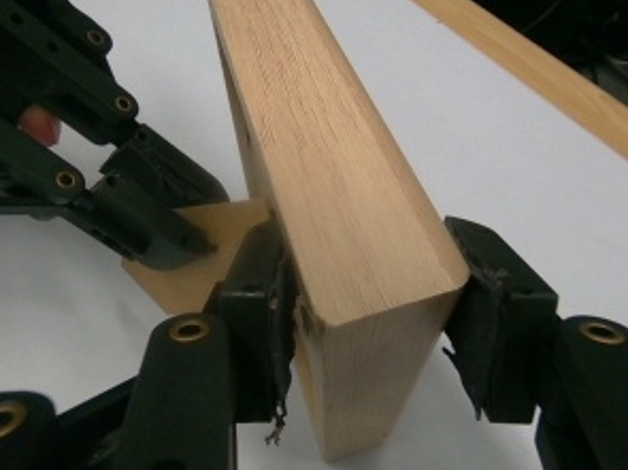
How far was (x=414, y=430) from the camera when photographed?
0.591 ft

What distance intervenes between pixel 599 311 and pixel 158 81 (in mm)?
281

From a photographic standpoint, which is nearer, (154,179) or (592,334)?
(592,334)

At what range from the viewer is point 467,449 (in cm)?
17.7

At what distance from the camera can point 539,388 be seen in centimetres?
7.3

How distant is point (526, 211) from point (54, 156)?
0.766 ft

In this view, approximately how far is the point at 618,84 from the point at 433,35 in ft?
4.99

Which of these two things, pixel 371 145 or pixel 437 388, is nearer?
pixel 371 145

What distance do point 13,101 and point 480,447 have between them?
203 millimetres

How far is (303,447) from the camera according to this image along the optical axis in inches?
6.76

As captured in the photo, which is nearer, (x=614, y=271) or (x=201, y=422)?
(x=201, y=422)

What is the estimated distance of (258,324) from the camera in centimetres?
7.2

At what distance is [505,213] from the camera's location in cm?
25.7

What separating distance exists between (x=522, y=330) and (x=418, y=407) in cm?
12.8

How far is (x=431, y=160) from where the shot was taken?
0.908 ft

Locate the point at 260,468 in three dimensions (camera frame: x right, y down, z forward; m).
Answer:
(-0.019, 0.084, 0.166)

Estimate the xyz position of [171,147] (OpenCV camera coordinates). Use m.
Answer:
(-0.047, -0.029, 0.152)

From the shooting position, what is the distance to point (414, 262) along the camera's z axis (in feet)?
0.23

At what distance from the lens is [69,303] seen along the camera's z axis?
0.20 m

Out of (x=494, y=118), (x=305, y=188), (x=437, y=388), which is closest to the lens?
(x=305, y=188)

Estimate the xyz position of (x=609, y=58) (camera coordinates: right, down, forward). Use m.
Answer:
(1.047, -0.626, 1.610)

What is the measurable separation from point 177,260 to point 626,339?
4.72 inches

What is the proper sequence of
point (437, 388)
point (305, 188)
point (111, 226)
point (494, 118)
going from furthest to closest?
point (494, 118) > point (437, 388) > point (111, 226) > point (305, 188)
